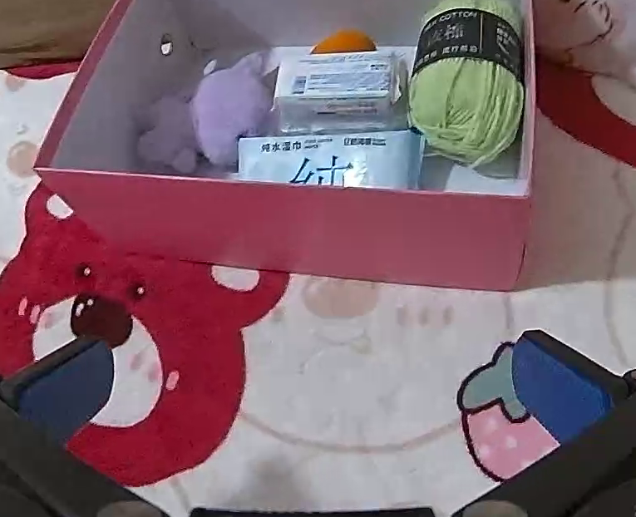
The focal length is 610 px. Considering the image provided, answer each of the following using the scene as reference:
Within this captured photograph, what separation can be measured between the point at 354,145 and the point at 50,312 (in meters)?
0.245

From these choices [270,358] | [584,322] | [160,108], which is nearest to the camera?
[584,322]

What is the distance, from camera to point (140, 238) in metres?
0.399

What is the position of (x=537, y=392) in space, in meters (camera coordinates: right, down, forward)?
(0.046, 0.029, 0.122)

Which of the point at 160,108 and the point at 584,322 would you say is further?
the point at 160,108

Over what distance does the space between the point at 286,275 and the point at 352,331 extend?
59 millimetres

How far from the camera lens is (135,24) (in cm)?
42.6

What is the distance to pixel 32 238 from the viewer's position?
45.9cm

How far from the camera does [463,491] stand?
30.8 centimetres

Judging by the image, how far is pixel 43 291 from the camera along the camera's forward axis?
1.404 ft

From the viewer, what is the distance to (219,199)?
0.322m

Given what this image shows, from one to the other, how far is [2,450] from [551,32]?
0.431m

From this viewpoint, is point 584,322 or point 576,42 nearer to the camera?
point 584,322

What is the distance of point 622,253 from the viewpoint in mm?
347

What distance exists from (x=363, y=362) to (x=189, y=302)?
12.2 cm

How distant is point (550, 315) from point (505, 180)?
96 millimetres

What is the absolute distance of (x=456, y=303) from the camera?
364mm

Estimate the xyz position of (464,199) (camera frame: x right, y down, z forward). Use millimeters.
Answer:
(67, -26, 277)

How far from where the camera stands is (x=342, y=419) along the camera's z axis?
13.60 inches

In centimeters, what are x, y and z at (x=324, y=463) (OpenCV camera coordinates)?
(0.4, 11.5, 33.4)

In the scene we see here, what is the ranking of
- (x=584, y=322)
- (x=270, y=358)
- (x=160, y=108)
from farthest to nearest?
1. (x=160, y=108)
2. (x=270, y=358)
3. (x=584, y=322)

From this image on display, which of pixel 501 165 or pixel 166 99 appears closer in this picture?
pixel 501 165

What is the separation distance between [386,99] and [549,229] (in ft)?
0.433
